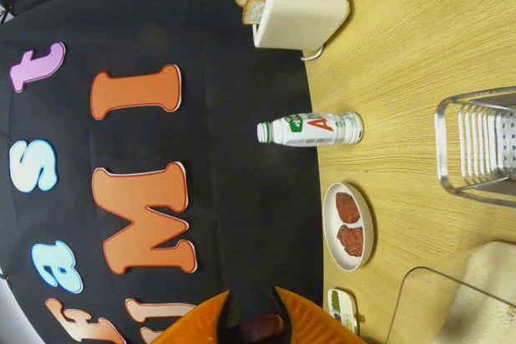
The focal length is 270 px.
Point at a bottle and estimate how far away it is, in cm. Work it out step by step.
Position in the image: (308, 127)
Opposite edges: (256, 130), (362, 128)
Span in the image = sqrt((362 - 256)**2 + (130 - 128)**2) = 106 px
Physical span ~ 17.5 cm
Distance from the camera = focal length * physical span / span in the image = 270 * 17.5 / 106 = 44.6 cm
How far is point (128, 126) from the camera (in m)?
0.738
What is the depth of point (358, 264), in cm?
45.1
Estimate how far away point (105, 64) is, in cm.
73.2
